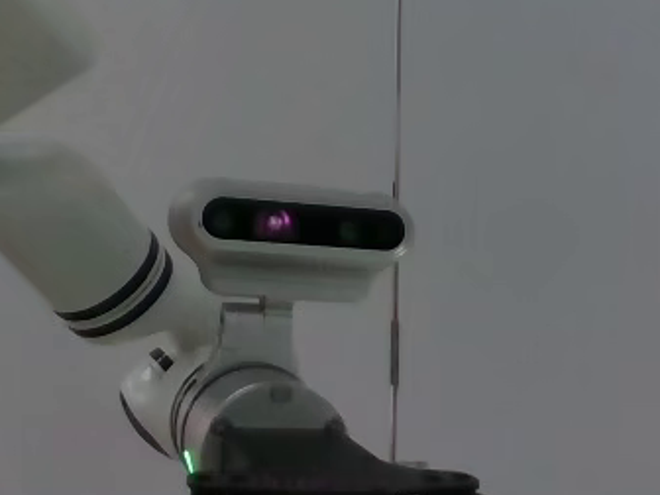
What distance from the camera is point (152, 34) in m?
0.78

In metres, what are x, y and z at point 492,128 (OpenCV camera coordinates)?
(0.108, -0.079, 0.790)

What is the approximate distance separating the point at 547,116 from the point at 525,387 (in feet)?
0.60

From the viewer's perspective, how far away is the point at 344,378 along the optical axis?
0.79 metres

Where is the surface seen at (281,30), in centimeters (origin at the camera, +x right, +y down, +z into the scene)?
(-3.1, -14.1, 77.9)

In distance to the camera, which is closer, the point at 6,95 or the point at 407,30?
the point at 6,95

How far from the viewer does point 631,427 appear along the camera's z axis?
31.80 inches

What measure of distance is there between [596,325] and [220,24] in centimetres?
32.0

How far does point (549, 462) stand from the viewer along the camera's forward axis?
0.81 m

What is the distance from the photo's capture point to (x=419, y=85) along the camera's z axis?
78.5 cm

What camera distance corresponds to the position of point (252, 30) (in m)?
0.78

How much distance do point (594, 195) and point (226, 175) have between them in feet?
0.81

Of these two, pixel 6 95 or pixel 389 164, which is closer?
pixel 6 95

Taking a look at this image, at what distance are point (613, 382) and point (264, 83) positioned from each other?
0.31m

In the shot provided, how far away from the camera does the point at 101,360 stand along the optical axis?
0.78 m

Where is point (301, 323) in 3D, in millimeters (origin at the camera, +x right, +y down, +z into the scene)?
(-19, 50, 787)

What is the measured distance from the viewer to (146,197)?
77.9cm

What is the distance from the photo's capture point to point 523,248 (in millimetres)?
796

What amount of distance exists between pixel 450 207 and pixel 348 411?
6.03 inches

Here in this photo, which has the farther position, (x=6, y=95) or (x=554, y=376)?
(x=554, y=376)

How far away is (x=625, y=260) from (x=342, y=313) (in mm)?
196
